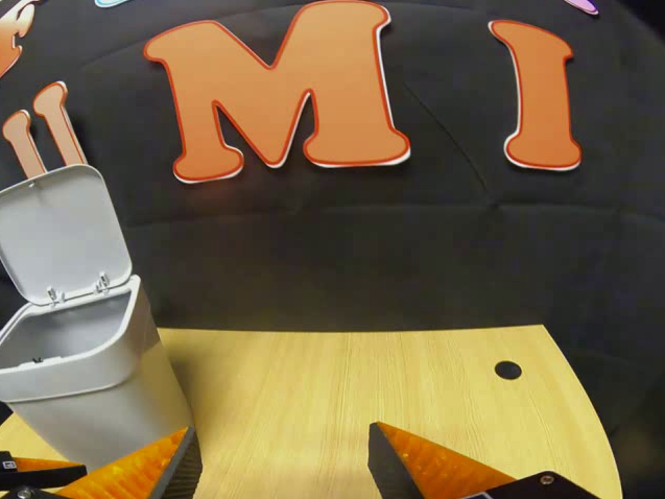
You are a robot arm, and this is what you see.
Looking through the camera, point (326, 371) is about 21.0 in away.
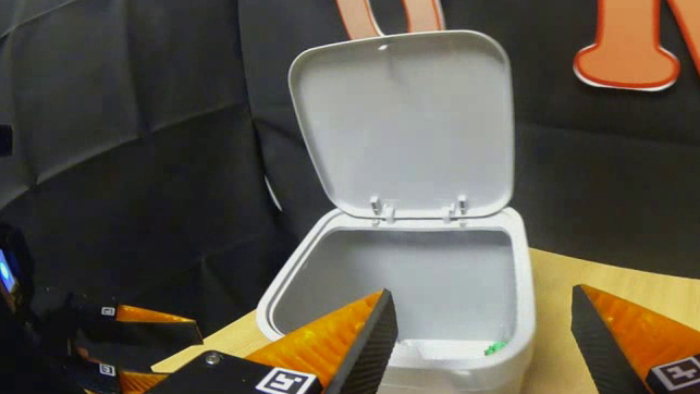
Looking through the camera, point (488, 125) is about 9.7 in away.
